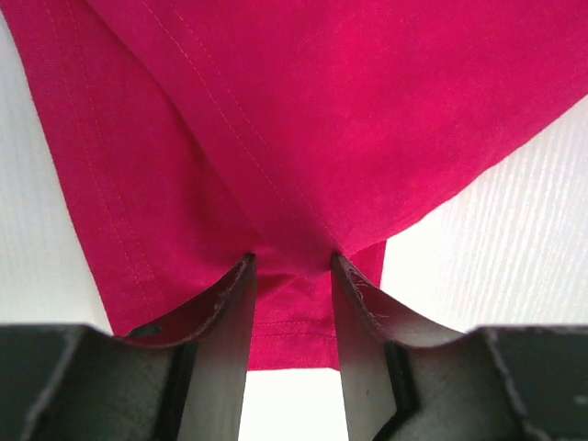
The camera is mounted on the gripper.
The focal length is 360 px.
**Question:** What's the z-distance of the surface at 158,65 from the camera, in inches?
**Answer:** 5.1 in.

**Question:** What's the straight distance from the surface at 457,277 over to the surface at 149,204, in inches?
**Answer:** 5.8 in.

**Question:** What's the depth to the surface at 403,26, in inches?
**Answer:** 4.9 in.

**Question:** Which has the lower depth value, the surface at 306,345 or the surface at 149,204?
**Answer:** The surface at 149,204.

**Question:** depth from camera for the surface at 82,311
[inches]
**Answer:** 6.6 in.

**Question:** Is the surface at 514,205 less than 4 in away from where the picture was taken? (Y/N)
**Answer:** N.

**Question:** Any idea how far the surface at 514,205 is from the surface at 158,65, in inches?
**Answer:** 6.5 in.

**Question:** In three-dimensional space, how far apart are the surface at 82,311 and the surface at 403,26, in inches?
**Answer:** 7.2 in.

